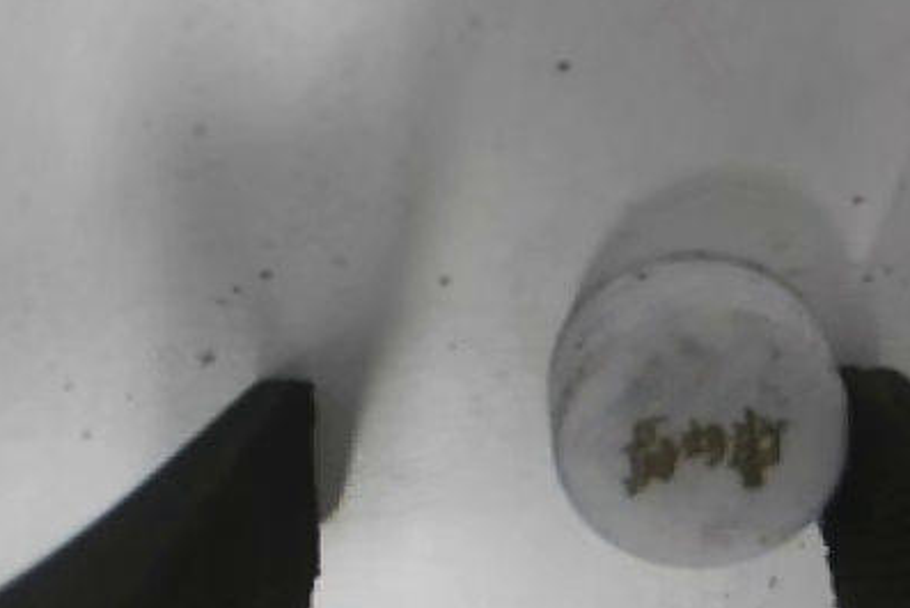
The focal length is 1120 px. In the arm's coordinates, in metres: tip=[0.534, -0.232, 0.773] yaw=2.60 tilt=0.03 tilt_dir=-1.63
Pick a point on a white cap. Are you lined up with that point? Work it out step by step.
White cap: pixel (697, 414)
Spot straight below the gripper: (576, 457)
Offset right in the picture ≈ 0.011 m
Offset up in the picture ≈ 0.013 m
Picture right, in the arm's axes = (cos(yaw), sin(yaw)) = (cos(2.60), sin(2.60)) = (-0.857, 0.516)
Picture up, in the arm's axes = (-sin(yaw), cos(yaw)) = (-0.516, -0.857)
Move = offset right * picture right + offset up * picture up = 0.011 * (-0.857, 0.516) + 0.013 * (-0.516, -0.857) = (-0.016, -0.005) m
Target = tip + move = (0.534, -0.232) + (-0.016, -0.005) = (0.518, -0.237) m
Length of the move = sqrt((-0.016)^2 + (-0.005)^2) = 0.017 m
Lined up (within 0.02 m)? 0.017 < 0.02, so yes
